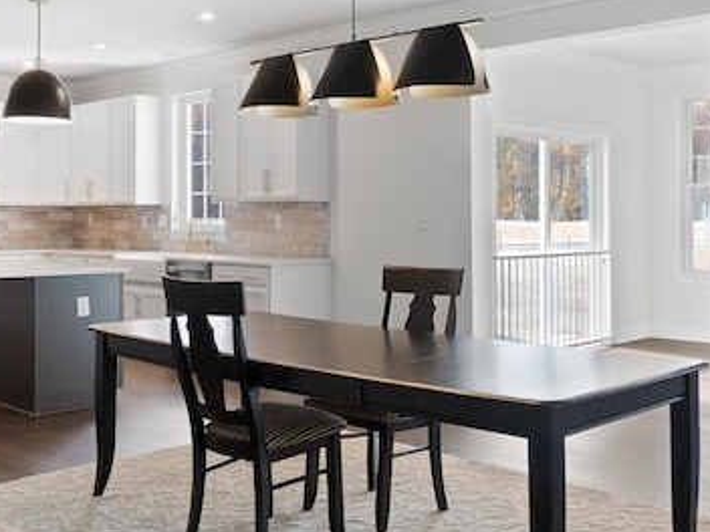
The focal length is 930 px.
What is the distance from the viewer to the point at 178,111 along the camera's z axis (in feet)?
28.5

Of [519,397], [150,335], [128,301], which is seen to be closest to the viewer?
[519,397]

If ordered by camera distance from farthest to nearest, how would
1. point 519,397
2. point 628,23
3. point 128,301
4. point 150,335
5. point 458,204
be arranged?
1. point 128,301
2. point 458,204
3. point 628,23
4. point 150,335
5. point 519,397

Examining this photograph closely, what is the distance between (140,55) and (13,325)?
3246 mm

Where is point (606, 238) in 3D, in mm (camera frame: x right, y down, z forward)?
(2257, -247, 8354)

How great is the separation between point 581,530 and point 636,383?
43.9 inches

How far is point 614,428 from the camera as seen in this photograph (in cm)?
534

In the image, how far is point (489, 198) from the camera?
21.3 feet

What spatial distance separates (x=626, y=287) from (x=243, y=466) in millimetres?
5150

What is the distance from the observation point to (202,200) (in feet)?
28.4

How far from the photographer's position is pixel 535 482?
249 centimetres

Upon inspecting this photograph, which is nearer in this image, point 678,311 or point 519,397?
point 519,397

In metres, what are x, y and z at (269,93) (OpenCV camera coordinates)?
(-0.34, -0.69, 3.71)

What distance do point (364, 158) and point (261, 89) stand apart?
3206 mm

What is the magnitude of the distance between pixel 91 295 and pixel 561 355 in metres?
3.71

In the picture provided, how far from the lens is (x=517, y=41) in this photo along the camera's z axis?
19.3 ft

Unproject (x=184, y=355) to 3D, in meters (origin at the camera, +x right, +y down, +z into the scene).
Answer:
(-0.62, 0.33, 3.45)

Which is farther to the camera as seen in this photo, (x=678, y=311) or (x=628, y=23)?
(x=678, y=311)

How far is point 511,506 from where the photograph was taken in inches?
153

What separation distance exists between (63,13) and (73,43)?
1.18 m

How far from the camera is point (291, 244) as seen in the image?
25.0 feet

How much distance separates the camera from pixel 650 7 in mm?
5209
